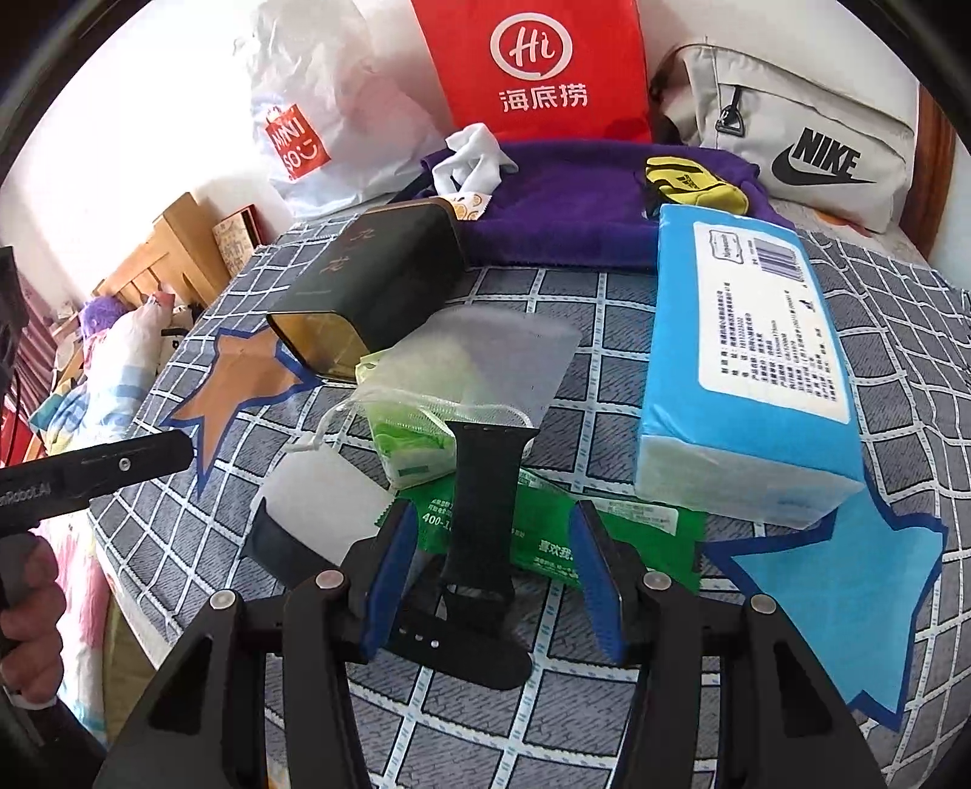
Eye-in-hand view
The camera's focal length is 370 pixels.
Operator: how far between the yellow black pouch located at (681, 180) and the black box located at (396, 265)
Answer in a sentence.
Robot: It's about 24.5 cm.
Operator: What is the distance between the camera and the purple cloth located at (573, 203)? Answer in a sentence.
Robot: The purple cloth located at (573, 203) sits about 28.9 cm away.
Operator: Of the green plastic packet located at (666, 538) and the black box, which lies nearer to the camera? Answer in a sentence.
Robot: The nearer one is the green plastic packet.
